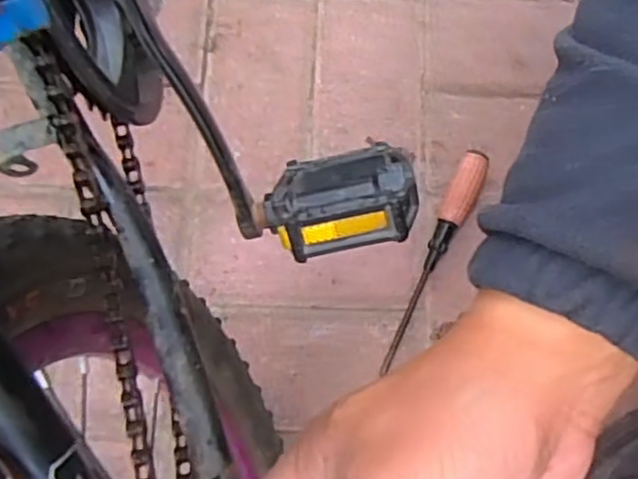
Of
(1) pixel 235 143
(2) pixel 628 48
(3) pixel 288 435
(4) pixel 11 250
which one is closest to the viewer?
(2) pixel 628 48

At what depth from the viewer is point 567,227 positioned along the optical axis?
0.205 meters

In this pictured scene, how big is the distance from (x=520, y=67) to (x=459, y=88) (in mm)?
59

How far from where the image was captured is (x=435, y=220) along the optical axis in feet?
1.857

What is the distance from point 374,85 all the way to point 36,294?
41.1 centimetres

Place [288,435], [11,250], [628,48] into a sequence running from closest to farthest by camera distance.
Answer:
[628,48], [11,250], [288,435]

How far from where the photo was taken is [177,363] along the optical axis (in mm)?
295

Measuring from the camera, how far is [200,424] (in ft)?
0.956

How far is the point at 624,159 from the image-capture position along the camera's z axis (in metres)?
0.203

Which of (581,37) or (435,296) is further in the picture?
(435,296)

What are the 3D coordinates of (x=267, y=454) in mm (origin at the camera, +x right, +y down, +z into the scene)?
(-36, 149, 473)

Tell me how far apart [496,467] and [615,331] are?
0.056 meters

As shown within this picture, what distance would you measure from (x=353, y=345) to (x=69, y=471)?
37.3 centimetres

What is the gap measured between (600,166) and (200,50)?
48.2 cm

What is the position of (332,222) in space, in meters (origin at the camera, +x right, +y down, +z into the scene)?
(0.007, -0.009, 0.365)

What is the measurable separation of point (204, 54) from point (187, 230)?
16.8 centimetres

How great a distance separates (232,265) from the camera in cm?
57.1

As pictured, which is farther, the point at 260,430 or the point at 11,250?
the point at 260,430

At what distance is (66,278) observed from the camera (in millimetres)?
282

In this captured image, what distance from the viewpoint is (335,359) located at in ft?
1.809

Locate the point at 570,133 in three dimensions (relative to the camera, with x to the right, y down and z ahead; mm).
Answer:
(84, -36, 219)

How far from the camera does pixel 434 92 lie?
0.603m

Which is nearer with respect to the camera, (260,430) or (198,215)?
(260,430)
